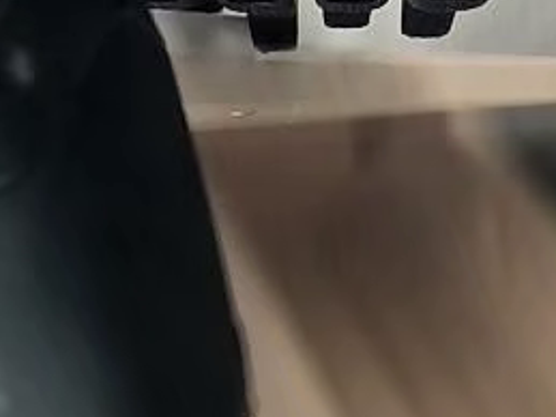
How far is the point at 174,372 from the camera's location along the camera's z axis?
0.07m

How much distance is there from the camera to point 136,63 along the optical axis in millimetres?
60

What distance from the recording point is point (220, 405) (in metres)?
0.07

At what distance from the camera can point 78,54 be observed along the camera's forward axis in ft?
0.18

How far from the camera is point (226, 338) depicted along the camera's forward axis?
0.07 metres

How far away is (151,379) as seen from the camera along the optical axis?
0.07m

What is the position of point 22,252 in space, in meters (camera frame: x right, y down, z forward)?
(-0.021, 0.003, 0.055)

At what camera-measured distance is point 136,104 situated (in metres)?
0.06

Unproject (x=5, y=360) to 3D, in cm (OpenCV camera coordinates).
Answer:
(-2.3, 1.3, 5.8)

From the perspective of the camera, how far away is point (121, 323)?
0.06 meters

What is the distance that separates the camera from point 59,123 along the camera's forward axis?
5.4cm
